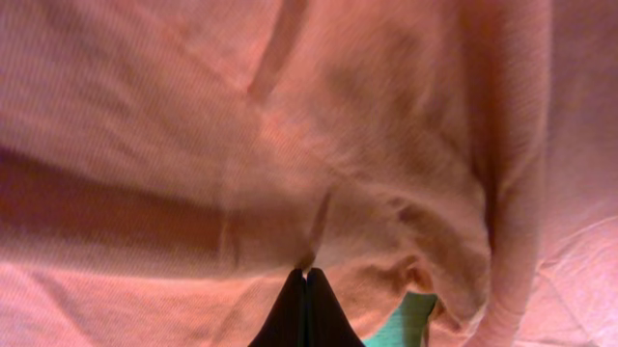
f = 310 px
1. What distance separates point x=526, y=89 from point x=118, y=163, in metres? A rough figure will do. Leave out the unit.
0.12
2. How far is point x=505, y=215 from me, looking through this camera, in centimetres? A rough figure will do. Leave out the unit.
11
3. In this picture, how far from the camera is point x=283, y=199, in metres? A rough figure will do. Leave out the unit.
0.09
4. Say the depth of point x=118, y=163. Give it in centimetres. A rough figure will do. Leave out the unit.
8
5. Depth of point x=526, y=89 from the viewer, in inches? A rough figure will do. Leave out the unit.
4
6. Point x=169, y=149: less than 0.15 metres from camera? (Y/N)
Y.
